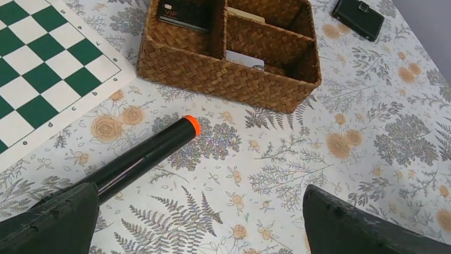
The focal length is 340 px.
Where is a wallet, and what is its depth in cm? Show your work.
Location: (351, 11)
Endpoints: (337, 2), (380, 30)
Apparent size = sqrt((380 - 337)**2 + (30 - 2)**2) = 51 px
Physical size ~ 10.8 cm
Depth = focal length * physical size / apparent size = 340 * 10.8 / 51 = 72.0 cm
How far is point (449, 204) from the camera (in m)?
0.58
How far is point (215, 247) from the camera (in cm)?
42.7
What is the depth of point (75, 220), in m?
0.12
